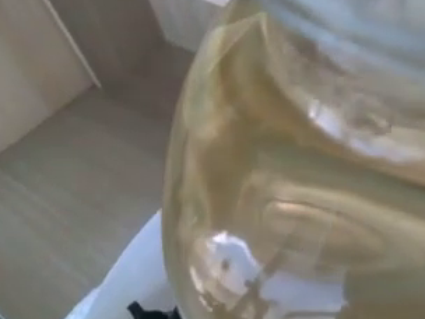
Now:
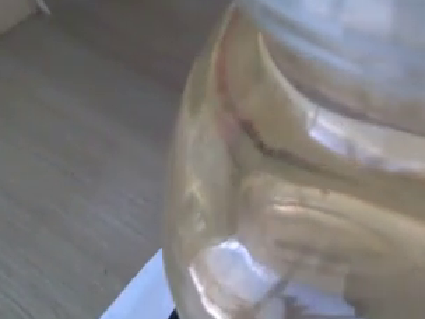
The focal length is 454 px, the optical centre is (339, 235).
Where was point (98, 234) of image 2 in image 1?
[131, 218]
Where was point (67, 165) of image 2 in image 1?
[111, 180]
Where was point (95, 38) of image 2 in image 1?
[126, 101]
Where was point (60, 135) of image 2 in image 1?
[106, 162]
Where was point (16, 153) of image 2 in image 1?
[79, 174]
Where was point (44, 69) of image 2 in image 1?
[94, 122]
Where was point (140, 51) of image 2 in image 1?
[155, 108]
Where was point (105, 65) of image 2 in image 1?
[133, 117]
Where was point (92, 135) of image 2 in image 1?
[126, 161]
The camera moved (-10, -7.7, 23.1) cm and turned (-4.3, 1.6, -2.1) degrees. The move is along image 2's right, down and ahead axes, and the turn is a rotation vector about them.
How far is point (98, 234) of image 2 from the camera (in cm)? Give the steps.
In image 1: (131, 218)
Lens distortion: small
Without the rotation = (131, 218) rotated by (4.3, -1.6, 2.1) degrees = (115, 175)
Parallax in y = 175 - 234 = -59 px
Pixels from centre = 175 - 235 = -60 px
Depth = (focal length · move down - pixels from centre · move ahead) / parallax = (454 · (-7.7) - (-60) · 23.1) / (-59) = (-3495.8 - (-1386)) / (-59) = -2109.8 / (-59) = 35.8 cm
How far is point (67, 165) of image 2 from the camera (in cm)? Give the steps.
In image 1: (111, 180)
Lens distortion: small
Without the rotation = (111, 180) rotated by (4.3, -1.6, 2.1) degrees = (95, 135)
Parallax in y = 135 - 165 = -30 px
Pixels from centre = 135 - 235 = -100 px
Depth = (focal length · move down - pixels from centre · move ahead) / parallax = (454 · (-7.7) - (-100) · 23.1) / (-30) = (-3495.8 - (-2310)) / (-30) = -1185.8 / (-30) = 39.5 cm
